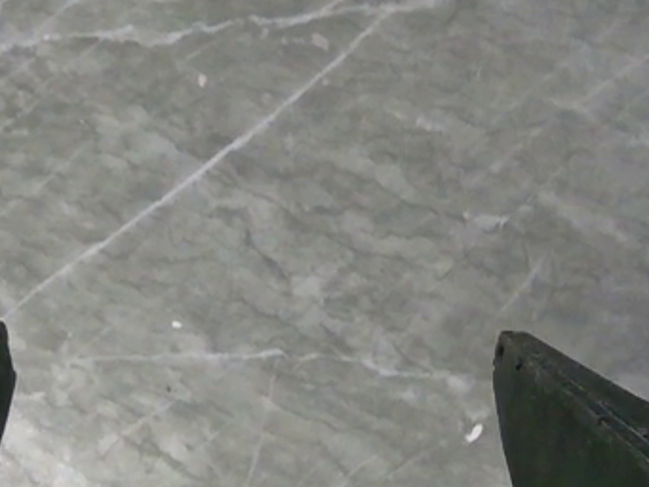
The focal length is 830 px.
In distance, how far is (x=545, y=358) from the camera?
0.414 ft

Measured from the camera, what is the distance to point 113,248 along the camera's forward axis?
0.358 meters

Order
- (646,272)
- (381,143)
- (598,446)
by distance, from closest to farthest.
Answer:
(598,446) < (646,272) < (381,143)

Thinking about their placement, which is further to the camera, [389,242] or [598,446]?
[389,242]

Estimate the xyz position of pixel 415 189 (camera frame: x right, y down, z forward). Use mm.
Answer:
(37, -22, 345)

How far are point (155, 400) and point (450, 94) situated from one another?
0.178m

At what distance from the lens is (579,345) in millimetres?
327

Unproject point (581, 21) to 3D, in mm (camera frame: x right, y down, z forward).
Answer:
(105, -91, 347)

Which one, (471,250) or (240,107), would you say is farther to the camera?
(240,107)

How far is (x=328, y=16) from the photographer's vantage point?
0.361m

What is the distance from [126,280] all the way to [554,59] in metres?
0.203

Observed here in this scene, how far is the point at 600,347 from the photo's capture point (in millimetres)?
326

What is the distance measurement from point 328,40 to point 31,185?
14.8cm

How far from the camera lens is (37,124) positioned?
371 mm

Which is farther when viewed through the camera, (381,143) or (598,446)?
(381,143)

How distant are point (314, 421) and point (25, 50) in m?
0.215

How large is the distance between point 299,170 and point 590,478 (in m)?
0.260

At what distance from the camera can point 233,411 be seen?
0.340 metres

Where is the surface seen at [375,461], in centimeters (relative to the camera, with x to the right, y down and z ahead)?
(2.0, 8.7, 33.0)

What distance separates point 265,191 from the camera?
13.88 inches

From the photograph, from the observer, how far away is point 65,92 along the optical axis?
1.220 feet

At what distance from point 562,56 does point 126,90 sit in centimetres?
18.9

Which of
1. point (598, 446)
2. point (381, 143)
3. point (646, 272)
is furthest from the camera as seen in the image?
point (381, 143)
